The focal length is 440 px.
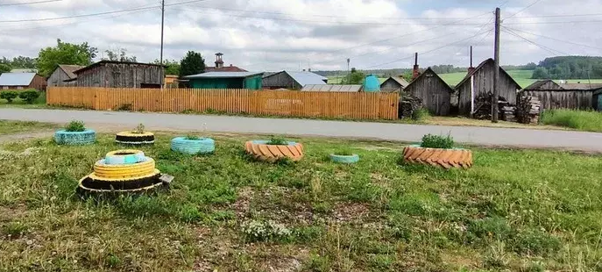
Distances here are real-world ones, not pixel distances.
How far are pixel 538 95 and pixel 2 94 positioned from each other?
42630 millimetres

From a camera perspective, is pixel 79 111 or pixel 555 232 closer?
pixel 555 232

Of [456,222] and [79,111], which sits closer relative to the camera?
[456,222]

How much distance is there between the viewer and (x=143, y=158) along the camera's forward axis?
6.04 metres

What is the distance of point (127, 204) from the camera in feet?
16.6

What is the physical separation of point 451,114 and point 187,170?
2456 centimetres

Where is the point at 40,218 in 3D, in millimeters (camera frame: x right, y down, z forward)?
(-2885, 917, 4692)

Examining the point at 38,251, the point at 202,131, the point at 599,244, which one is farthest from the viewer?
the point at 202,131

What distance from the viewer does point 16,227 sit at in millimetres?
4394

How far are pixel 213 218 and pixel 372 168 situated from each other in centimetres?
385

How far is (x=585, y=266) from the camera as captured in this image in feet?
13.1

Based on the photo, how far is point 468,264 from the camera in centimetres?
402

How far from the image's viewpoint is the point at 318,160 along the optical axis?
8856 mm

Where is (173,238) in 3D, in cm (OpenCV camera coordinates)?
(-128, 102, 433)

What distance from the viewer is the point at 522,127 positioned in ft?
68.4

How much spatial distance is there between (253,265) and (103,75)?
35166 mm

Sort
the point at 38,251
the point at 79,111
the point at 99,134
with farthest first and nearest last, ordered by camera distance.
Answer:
1. the point at 79,111
2. the point at 99,134
3. the point at 38,251

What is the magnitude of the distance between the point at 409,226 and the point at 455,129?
1522cm

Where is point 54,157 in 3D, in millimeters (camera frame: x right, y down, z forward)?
(-4848, 423, 8302)

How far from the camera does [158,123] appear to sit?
1878cm

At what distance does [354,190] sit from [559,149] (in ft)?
29.6

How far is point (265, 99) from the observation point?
26.3 meters

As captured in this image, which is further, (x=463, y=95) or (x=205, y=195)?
(x=463, y=95)
